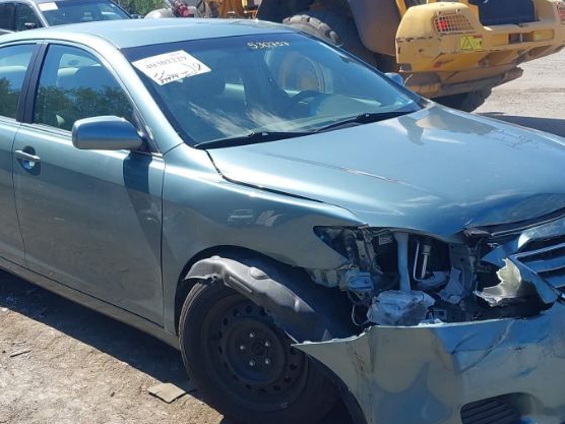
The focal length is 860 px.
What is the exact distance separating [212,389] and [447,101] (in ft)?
26.0

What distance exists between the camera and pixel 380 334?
2937 millimetres

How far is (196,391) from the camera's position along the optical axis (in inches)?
158

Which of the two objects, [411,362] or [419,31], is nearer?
[411,362]

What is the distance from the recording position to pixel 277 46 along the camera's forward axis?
4736 mm

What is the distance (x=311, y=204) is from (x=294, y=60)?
1704mm

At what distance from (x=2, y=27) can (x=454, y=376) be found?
39.5 ft

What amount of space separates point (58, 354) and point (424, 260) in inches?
88.4

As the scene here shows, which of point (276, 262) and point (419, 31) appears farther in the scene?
point (419, 31)

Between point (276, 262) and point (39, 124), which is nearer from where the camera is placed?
point (276, 262)

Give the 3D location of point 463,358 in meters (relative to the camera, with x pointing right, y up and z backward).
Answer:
(0.61, -0.49, -2.88)

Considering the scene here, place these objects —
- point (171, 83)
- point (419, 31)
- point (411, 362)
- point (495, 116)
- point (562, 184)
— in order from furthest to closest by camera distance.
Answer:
1. point (495, 116)
2. point (419, 31)
3. point (171, 83)
4. point (562, 184)
5. point (411, 362)

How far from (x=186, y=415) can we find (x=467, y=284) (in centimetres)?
145

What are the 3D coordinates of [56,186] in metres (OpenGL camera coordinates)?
(-1.13, 0.13, -4.32)

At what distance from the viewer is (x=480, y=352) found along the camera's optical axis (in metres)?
2.89

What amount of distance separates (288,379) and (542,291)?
1.05 m

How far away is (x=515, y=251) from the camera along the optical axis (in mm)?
3098

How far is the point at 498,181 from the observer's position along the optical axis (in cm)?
333

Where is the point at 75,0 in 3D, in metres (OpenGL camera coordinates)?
(-3.14, 3.21, -12.99)

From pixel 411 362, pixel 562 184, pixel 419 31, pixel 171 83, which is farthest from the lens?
pixel 419 31

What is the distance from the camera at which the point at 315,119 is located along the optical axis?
13.8 feet

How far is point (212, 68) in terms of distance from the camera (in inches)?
170

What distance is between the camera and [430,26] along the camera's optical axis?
8.40 metres
